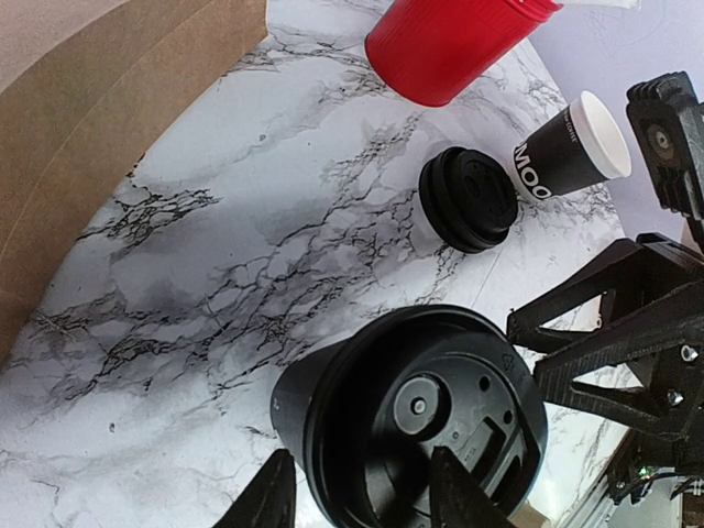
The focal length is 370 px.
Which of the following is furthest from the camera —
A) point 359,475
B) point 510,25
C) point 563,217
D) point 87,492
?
point 563,217

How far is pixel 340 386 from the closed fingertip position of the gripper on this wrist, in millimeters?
23

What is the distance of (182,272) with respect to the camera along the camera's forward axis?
19.2 cm

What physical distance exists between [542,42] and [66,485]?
85.5 cm

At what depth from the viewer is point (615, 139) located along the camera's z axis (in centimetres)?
27.9

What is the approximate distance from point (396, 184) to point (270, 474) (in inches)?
9.31

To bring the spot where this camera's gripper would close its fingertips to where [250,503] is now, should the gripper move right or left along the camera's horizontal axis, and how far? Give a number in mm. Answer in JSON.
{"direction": "left", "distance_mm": 24}

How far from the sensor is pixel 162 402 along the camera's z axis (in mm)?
170

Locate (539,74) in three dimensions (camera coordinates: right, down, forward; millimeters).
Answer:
(283, -308, 479)

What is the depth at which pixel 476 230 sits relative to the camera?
27.3 cm

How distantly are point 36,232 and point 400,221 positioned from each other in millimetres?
230

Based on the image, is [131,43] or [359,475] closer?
[359,475]

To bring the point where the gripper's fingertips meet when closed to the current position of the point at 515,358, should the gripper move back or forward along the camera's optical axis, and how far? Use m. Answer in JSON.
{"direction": "forward", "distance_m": 0.020}

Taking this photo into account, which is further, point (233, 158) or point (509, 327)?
point (233, 158)

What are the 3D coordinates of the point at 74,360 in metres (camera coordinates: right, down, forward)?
(-0.150, 0.047, 0.152)

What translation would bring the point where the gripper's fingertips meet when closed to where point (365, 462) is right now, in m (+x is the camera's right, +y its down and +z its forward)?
(0.001, -0.005, -0.007)

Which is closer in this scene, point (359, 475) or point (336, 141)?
point (359, 475)

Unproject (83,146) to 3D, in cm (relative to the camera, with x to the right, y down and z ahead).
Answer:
(-12.8, -5.8, 13.3)

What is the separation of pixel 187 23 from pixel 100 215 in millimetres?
119

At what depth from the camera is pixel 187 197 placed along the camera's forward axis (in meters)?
0.202

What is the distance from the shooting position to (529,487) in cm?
10.5

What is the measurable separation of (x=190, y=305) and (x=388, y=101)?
230 mm

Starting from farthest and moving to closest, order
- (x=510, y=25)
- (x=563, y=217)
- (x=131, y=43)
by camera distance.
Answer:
(x=563, y=217), (x=510, y=25), (x=131, y=43)

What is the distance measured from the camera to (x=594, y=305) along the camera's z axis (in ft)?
1.259

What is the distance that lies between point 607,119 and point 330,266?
301 millimetres

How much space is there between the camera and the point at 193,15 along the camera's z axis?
0.532ft

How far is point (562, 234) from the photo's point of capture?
37.9 centimetres
